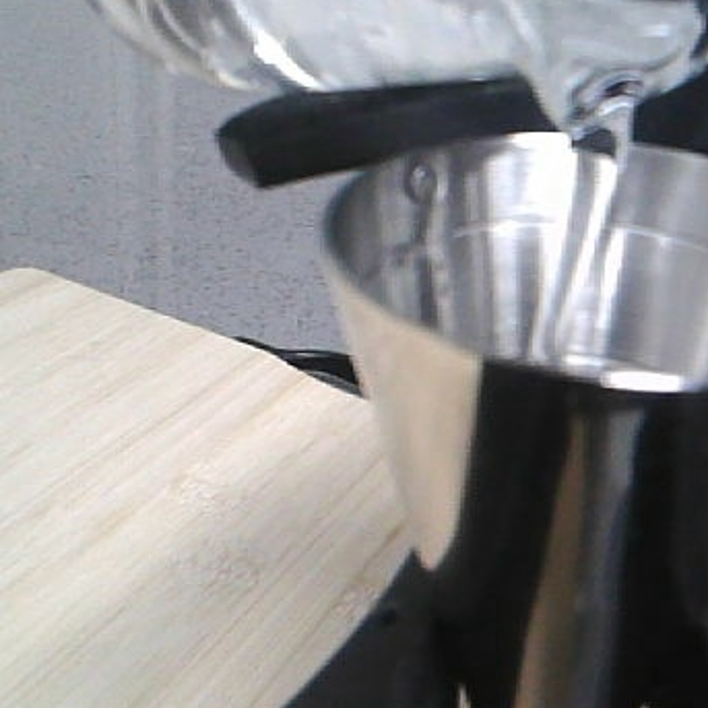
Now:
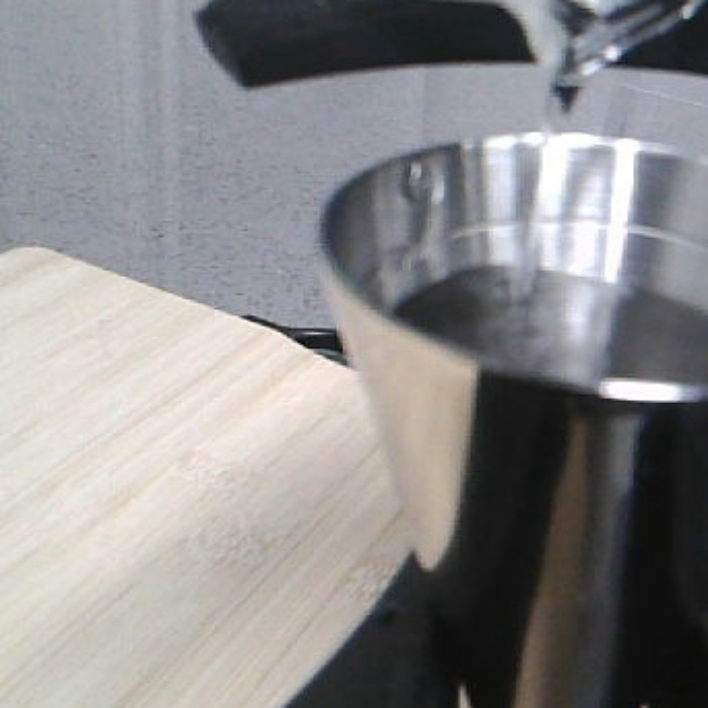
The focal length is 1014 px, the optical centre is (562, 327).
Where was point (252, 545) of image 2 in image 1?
[244, 569]
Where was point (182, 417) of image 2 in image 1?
[175, 440]
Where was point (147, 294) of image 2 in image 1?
[141, 315]
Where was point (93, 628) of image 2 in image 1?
[84, 652]
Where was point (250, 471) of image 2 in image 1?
[242, 494]
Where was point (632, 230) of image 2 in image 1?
moved
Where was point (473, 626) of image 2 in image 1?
on the gripper
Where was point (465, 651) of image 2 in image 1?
on the gripper
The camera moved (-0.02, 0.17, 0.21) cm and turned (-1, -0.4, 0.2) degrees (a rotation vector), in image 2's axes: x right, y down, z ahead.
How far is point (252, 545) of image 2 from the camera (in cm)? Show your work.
Same point in image 1: (244, 569)
Lens distortion: small
Without the rotation = (244, 569) rotated by (1, 0.4, -0.2) degrees = (254, 551)
Disparity in y = 551 - 545 = 6 px, too small to triangulate
Depth by eye ≈ 25.2 cm
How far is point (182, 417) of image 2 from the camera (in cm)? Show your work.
Same point in image 1: (175, 440)
Lens distortion: small
Without the rotation = (175, 440) rotated by (1, 0.4, -0.2) degrees = (184, 423)
Disparity in y = 423 - 417 = 6 px, too small to triangulate
Depth by eye ≈ 29.1 cm
